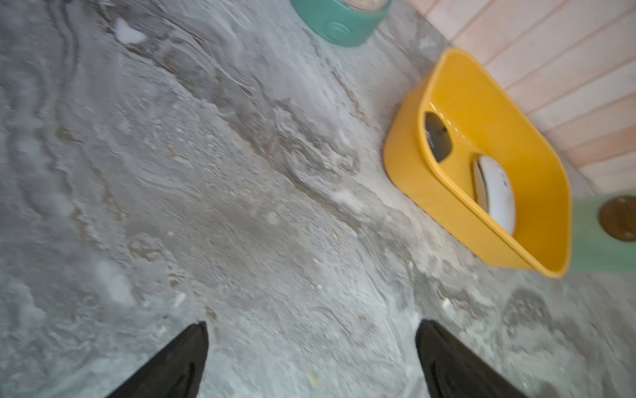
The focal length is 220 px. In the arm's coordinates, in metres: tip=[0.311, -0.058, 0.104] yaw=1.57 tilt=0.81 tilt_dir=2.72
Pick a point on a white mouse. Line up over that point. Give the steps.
White mouse: at (493, 187)
Where the gripper would land: (267, 299)
Offset right in the image ≈ 0.266 m
Offset up in the image ≈ 0.111 m
Image right, in the arm's axes = (cos(yaw), sin(yaw)) = (cos(1.57), sin(1.57)) = (0.001, 1.000)
Image up, in the arm's axes = (-sin(yaw), cos(yaw)) = (-1.000, 0.001)
Move = offset right × image right + offset up × image up = 0.266 × (0.001, 1.000) + 0.111 × (-1.000, 0.001) = (-0.111, 0.266) m
Target = tip + move = (0.311, -0.058) + (-0.111, 0.266) = (0.200, 0.208) m
Length of the move = √((-0.111)² + 0.266²) = 0.288 m
Lined up before the move (within 0.02 m)? 0.288 ≥ 0.02, so no
